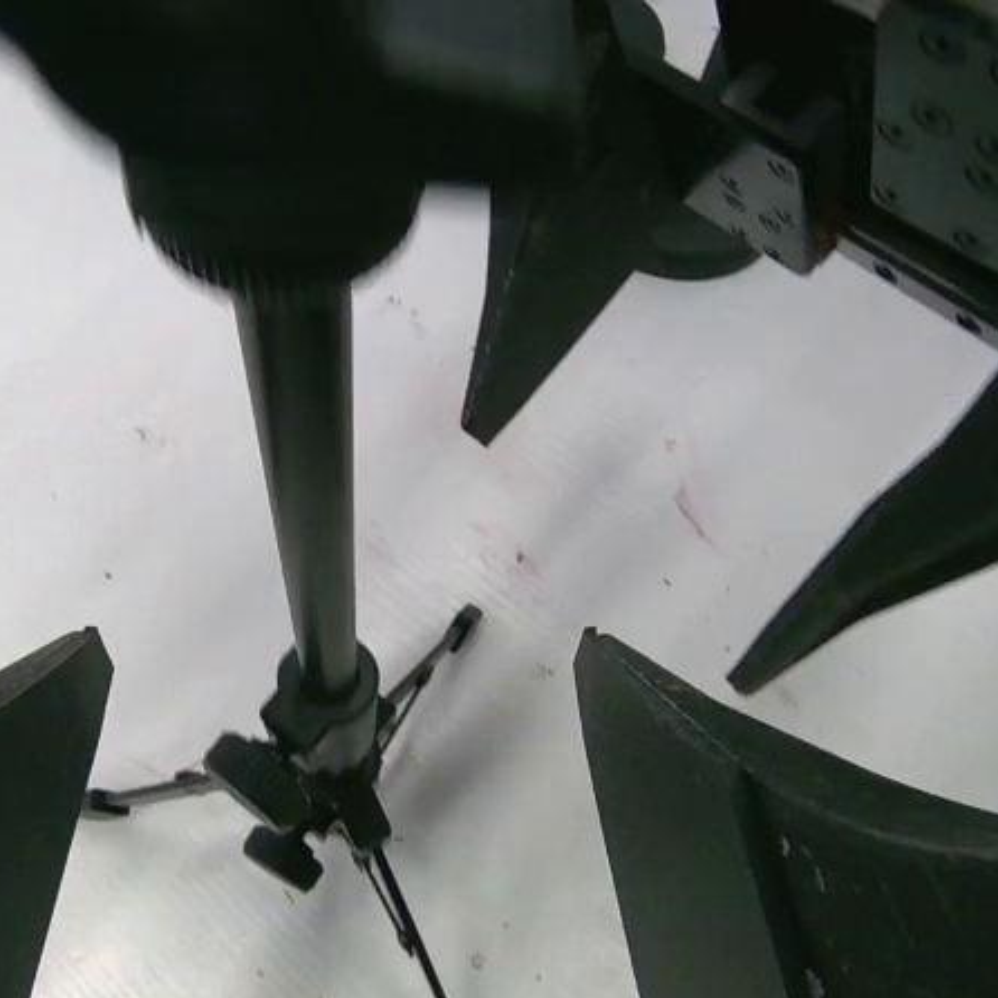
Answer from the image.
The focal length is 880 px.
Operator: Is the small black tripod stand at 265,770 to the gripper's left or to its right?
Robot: Left.
